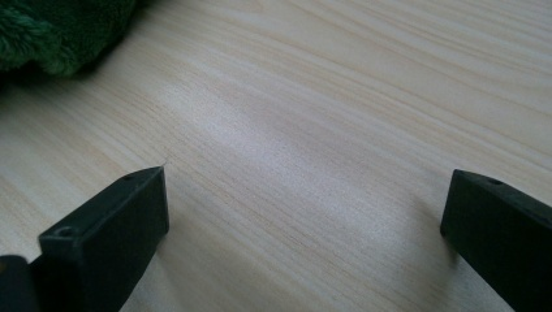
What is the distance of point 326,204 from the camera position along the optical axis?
0.331 ft

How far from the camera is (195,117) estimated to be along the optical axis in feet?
0.388

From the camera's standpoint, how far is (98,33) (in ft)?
0.407

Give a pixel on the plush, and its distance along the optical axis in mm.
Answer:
(46, 33), 107 mm

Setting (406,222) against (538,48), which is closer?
(406,222)

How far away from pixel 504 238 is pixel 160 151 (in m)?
0.110

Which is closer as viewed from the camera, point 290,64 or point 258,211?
point 258,211

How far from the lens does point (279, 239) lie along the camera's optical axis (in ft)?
0.314

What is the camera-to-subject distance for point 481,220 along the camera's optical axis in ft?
0.228

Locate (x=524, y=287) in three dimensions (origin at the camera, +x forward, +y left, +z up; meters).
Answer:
(0.060, -0.053, -0.028)

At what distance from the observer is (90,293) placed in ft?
0.174

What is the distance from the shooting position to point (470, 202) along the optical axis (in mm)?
73

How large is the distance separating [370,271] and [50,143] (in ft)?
0.428

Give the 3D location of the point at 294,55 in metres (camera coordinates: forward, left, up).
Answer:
(0.133, -0.009, 0.047)

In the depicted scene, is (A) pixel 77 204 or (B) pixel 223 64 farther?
(B) pixel 223 64

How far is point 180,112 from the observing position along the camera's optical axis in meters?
0.119

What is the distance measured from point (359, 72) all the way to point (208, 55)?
0.232 ft

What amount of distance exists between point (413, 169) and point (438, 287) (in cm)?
4.1
